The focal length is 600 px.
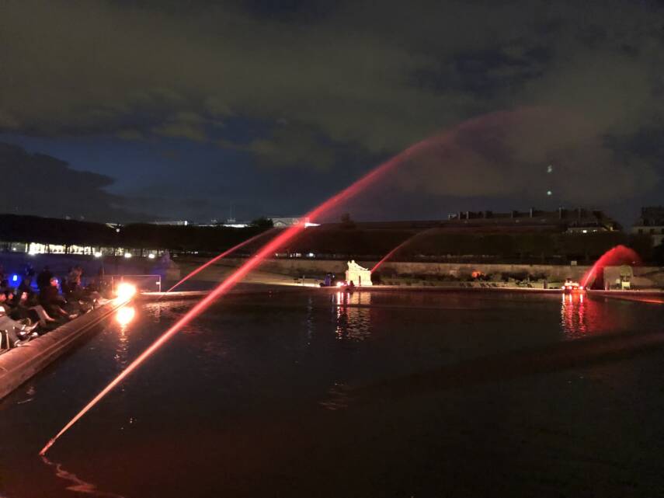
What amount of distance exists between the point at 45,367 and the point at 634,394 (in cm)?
880

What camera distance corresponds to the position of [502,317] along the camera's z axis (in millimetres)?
18828

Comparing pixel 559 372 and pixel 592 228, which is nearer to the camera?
pixel 559 372

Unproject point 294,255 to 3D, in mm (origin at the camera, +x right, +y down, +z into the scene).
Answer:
(-3460, 649, 55625)

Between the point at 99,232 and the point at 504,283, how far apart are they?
2100 inches

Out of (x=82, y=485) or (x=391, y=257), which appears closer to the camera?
(x=82, y=485)

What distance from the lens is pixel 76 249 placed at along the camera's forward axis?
68.0 m

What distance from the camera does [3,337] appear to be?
9.12 meters

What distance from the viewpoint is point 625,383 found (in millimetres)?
9133

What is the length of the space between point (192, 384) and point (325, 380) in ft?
6.44

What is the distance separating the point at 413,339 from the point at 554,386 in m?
4.65

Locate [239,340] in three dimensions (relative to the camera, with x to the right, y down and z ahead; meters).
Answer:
(-1.96, 1.94, 12.70)

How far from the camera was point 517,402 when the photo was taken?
7.88 metres

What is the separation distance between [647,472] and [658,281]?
35.2m

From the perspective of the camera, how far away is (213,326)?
49.5 feet

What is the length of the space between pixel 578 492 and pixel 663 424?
8.62 ft

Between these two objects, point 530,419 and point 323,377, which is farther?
point 323,377

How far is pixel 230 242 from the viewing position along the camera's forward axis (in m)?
63.7

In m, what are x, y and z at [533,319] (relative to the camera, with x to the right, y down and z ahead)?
(6.11, 2.14, 18.12)

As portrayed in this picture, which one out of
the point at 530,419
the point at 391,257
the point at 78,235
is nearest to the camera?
the point at 530,419

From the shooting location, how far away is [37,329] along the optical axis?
38.9ft

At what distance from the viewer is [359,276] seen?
34219 millimetres

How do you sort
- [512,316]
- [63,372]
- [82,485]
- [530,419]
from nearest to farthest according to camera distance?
[82,485], [530,419], [63,372], [512,316]
